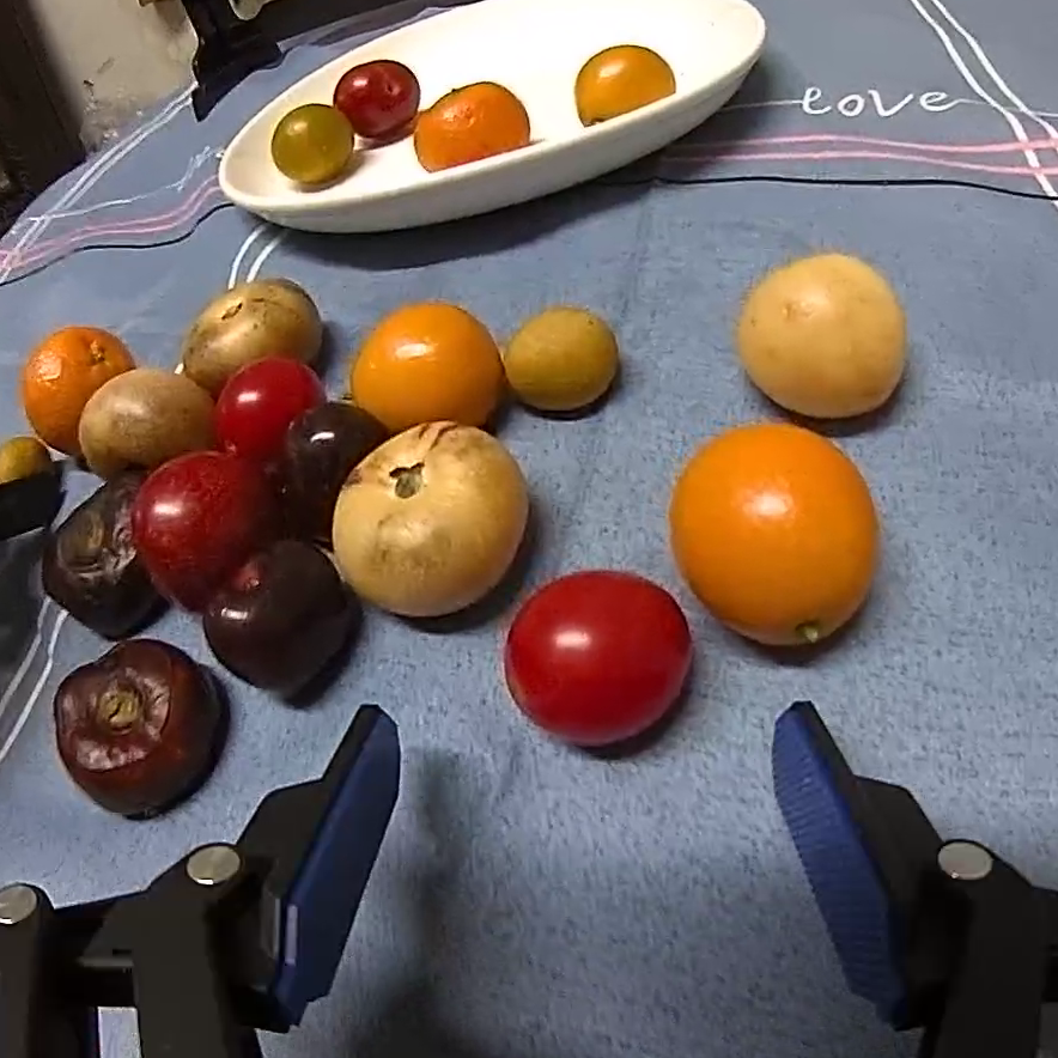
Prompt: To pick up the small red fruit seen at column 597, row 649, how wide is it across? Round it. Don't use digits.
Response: Three centimetres

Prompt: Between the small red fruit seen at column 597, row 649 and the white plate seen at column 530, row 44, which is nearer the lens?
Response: The small red fruit

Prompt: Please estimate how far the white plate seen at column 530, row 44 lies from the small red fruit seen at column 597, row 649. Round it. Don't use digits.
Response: Thirty-seven centimetres

